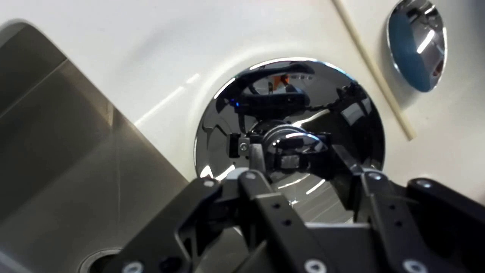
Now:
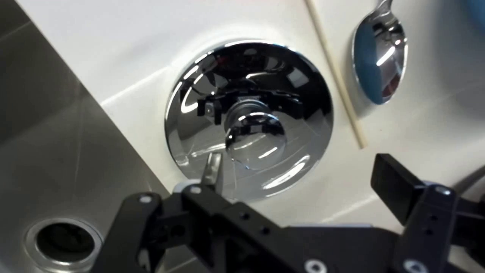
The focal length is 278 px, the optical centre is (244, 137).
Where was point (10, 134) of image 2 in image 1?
[54, 174]
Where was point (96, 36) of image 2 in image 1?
[132, 70]
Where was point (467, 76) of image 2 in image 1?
out of view
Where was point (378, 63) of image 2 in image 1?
[418, 51]
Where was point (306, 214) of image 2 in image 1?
hidden
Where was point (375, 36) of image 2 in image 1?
[411, 23]
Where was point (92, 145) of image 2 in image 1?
[130, 174]
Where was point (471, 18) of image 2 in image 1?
out of view
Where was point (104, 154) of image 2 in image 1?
[143, 181]
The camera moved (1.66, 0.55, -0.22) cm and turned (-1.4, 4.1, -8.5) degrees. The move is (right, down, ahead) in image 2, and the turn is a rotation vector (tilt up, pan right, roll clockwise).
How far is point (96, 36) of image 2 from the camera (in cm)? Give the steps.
Same point in image 1: (132, 70)
Lens distortion: small
Without the rotation = (132, 70) rotated by (1.4, -4.1, 8.5) degrees = (120, 43)
Shift in x = 120 - 96 = 24 px
Pixels from centre = 120 - 244 = -124 px
Depth = (focal length * move right - pixels from centre * move ahead) / shift = (278 * 1.66 - (-124) * (-0.22)) / 24 = (461.48 - 27.28) / 24 = 434.2 / 24 = 18.1 cm
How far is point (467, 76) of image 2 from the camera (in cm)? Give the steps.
Same point in image 1: out of view, so can't triangulate
Depth by eye ~ 22.7 cm
